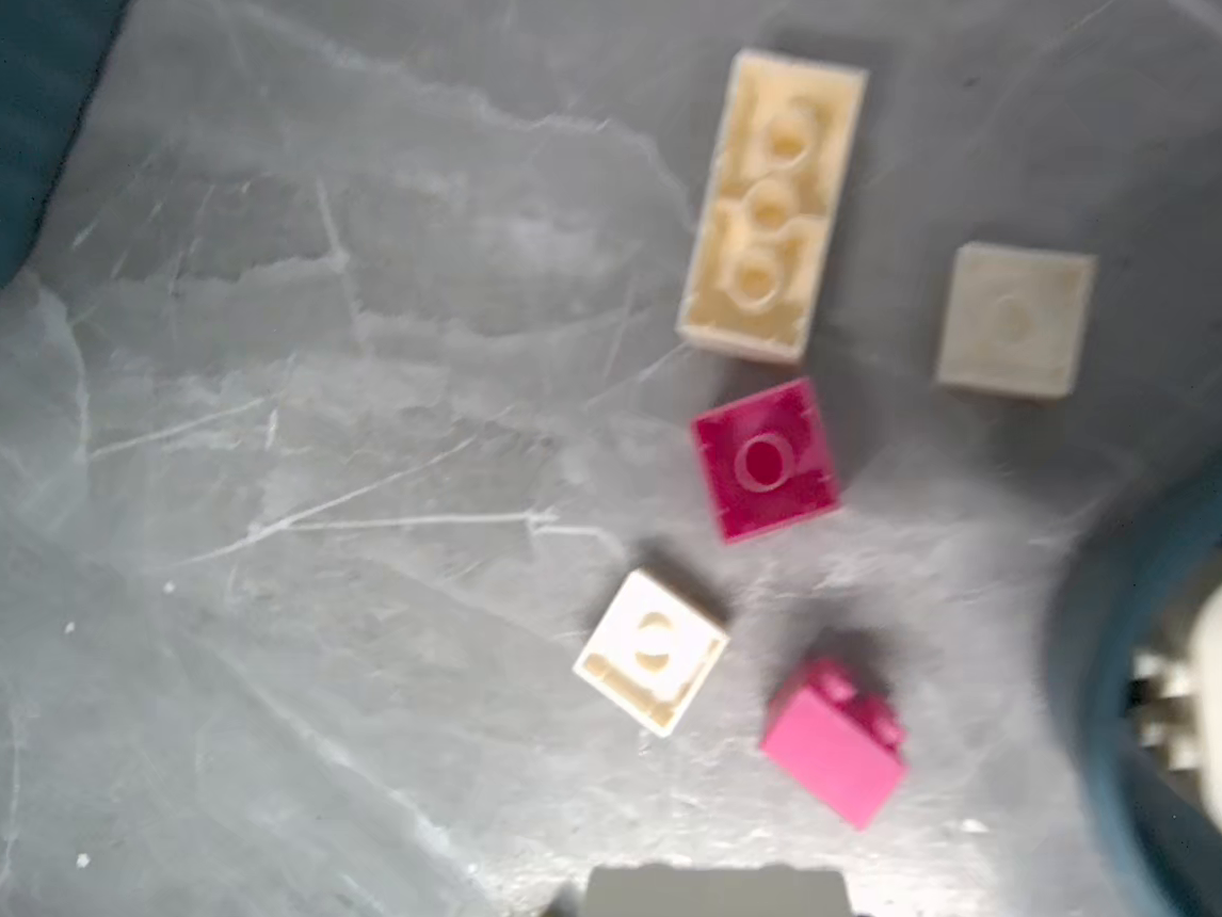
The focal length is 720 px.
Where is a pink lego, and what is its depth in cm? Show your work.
Pixel: (766, 462)
Edge pixels: (704, 479), (825, 442)
Apparent size = √((825 - 704)² + (479 - 442)²) = 127 px
Physical size ≈ 3.1 cm
Depth = focal length · physical size / apparent size = 720 · 3.1 / 127 = 17.6 cm
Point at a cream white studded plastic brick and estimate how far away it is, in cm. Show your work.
Pixel: (652, 648)
Edge pixels: (617, 704), (684, 600)
Apparent size = √((684 - 617)² + (704 - 600)²) = 124 px
Physical size ≈ 3.3 cm
Depth = focal length · physical size / apparent size = 720 · 3.3 / 124 = 19.2 cm
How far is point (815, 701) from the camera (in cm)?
17.3
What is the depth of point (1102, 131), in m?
0.186
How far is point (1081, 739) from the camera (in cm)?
13.2
